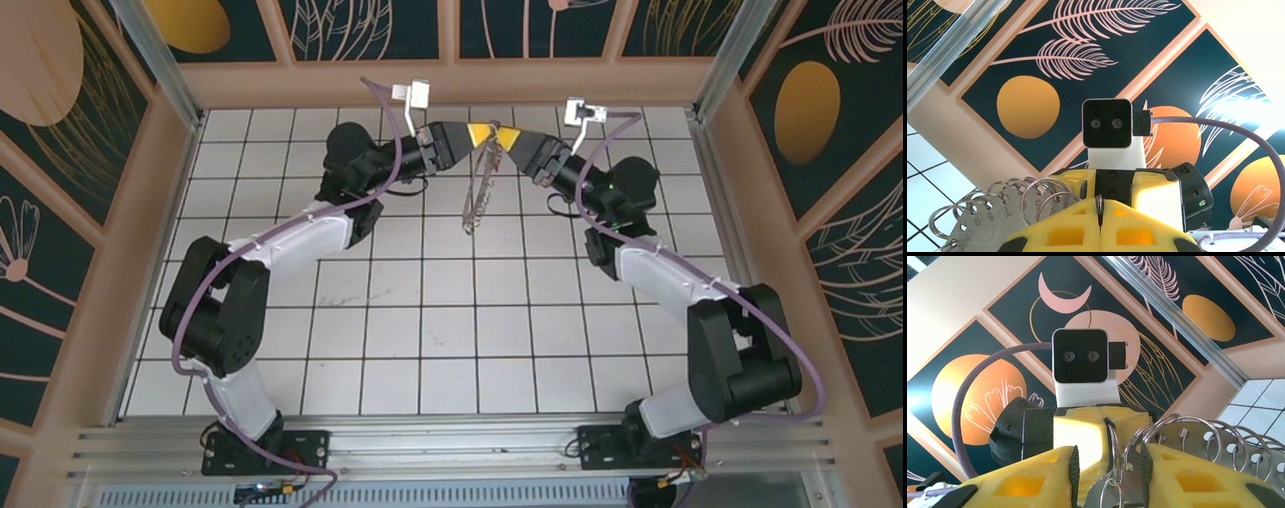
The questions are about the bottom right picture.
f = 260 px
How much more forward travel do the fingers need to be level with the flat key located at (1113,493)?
0.4 inches.
